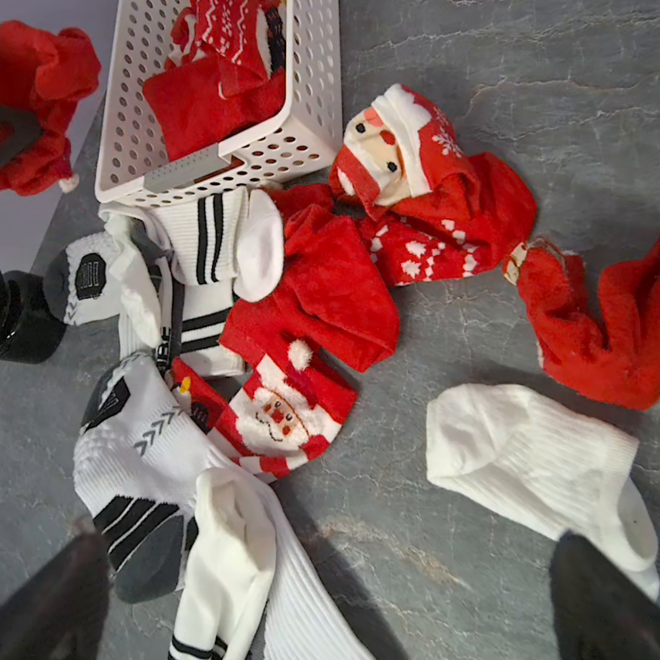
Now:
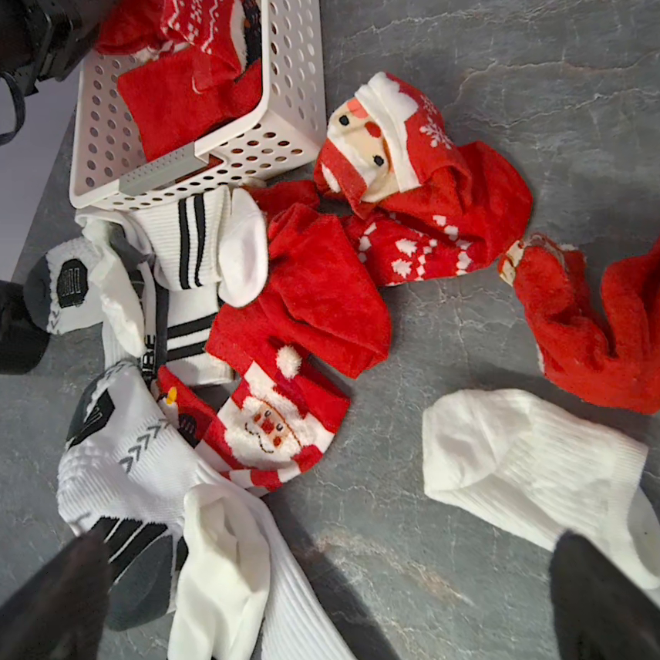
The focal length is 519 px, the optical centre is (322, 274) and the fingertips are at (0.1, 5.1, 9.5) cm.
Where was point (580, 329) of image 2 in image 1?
[577, 324]
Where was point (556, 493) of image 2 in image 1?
[551, 482]
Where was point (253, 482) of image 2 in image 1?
[262, 468]
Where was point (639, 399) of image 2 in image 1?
[631, 393]
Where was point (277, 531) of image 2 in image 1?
[284, 516]
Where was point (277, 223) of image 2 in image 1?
[294, 223]
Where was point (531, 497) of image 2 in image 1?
[528, 485]
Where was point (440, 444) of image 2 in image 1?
[443, 433]
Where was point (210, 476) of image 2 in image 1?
[220, 460]
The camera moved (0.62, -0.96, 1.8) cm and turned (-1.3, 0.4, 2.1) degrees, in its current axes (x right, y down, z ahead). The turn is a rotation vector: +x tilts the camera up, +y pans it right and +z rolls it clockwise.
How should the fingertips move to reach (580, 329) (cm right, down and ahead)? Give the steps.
Match in image 1: (577, 324)
Lens distortion: small
Without the rotation = (577, 324) rotated by (1.3, -0.4, -2.1) degrees = (574, 303)
Disparity in y = 303 - 329 = -26 px
Pixels from centre = 303 - 274 = 29 px
Depth = (focal length × move down - pixels from centre × move ahead) / disparity = (519 × (-0.96) - 29 × 1.8) / (-26) = (-498.24 - 52.2) / (-26) = -550.44 / (-26) = 21.2 cm
Right of the camera ≈ 10.5 cm
Down from the camera ≈ 2.1 cm
Offset = (right, down, depth) - fingertips = (10.5, 2.1, 21.2) - (0.1, 5.1, 9.5) = (10.4, -3.0, 11.7) cm
Between the fingers? no
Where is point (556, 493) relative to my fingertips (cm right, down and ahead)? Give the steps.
Match in image 1: (551, 482)
Lens distortion: small
Without the rotation = (551, 482) rotated by (1.3, -0.4, -2.1) degrees = (552, 460)
Disparity in y = 460 - 493 = -33 px
Pixels from centre = 460 - 274 = 186 px
Depth = (focal length × move down - pixels from centre × move ahead) / disparity = (519 × (-0.96) - 186 × 1.8) / (-33) = (-498.24 - 334.8) / (-33) = -833.04 / (-33) = 25.2 cm
Right of the camera ≈ 11.3 cm
Down from the camera ≈ 10.0 cm
Offset = (right, down, depth) - fingertips = (11.3, 10.0, 25.2) - (0.1, 5.1, 9.5) = (11.2, 4.9, 15.7) cm
Between the fingers? no
